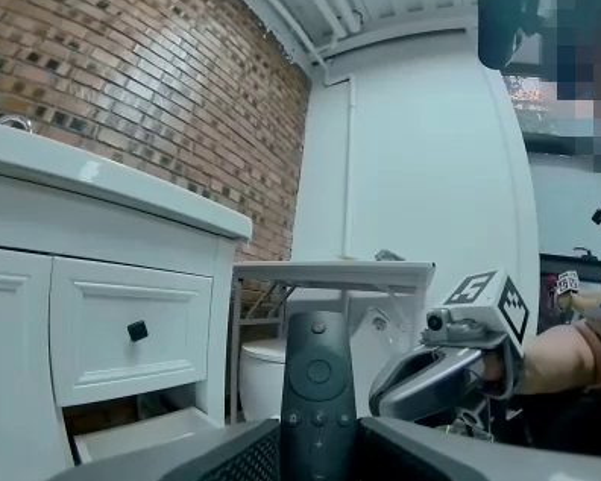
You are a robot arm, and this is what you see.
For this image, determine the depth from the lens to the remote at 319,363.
4.2 inches
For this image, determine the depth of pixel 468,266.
35.0 inches
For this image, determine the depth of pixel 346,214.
50.5 inches
